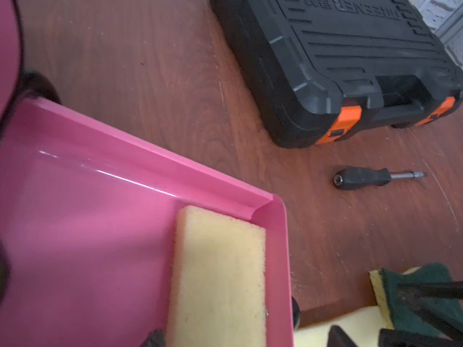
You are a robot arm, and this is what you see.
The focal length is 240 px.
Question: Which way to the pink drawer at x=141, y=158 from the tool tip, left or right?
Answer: left

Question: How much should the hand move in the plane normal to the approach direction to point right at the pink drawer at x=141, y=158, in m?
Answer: left 0.073 m; up 0.036 m

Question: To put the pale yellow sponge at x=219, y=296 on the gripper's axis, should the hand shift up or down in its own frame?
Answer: down

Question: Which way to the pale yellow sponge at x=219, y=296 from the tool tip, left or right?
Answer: left

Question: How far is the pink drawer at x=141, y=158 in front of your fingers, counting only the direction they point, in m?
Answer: about 0.096 m

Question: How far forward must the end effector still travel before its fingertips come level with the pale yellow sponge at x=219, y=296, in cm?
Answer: about 6.0 cm

